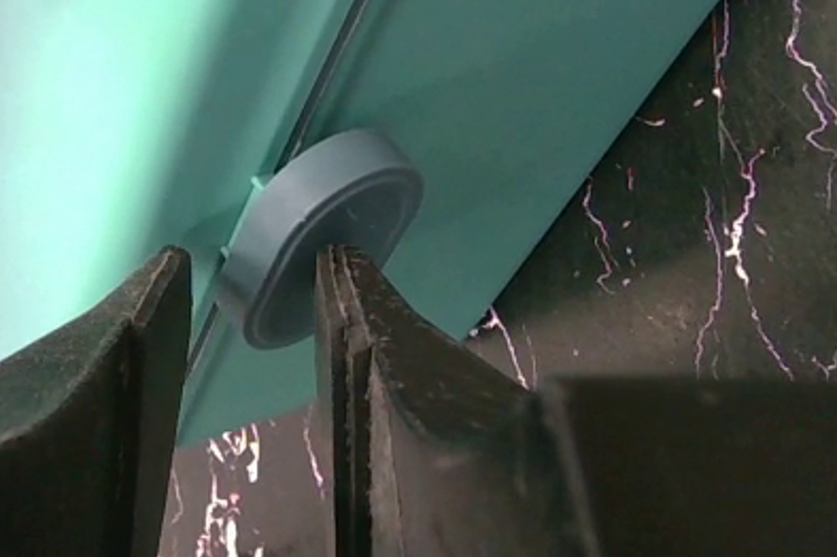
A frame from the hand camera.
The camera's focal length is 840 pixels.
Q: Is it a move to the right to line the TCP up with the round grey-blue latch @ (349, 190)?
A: yes
